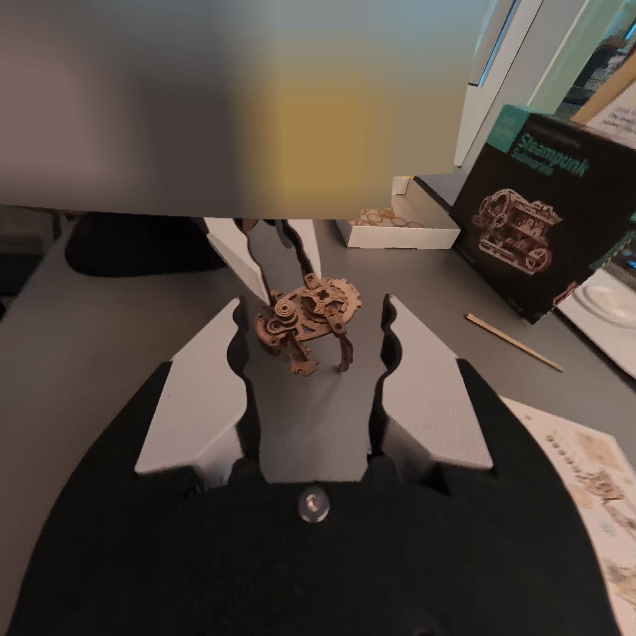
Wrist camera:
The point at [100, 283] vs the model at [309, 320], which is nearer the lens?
model at [309, 320]
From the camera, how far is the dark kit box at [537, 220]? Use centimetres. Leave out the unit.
29.3
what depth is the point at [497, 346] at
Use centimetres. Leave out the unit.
28.7
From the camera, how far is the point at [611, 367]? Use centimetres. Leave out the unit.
29.3
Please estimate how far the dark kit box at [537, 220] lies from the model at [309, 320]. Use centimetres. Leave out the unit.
29.3
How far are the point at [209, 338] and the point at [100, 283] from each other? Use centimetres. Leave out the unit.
24.6
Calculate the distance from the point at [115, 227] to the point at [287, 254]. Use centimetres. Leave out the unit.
19.3
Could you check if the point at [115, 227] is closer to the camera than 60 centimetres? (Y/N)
Y
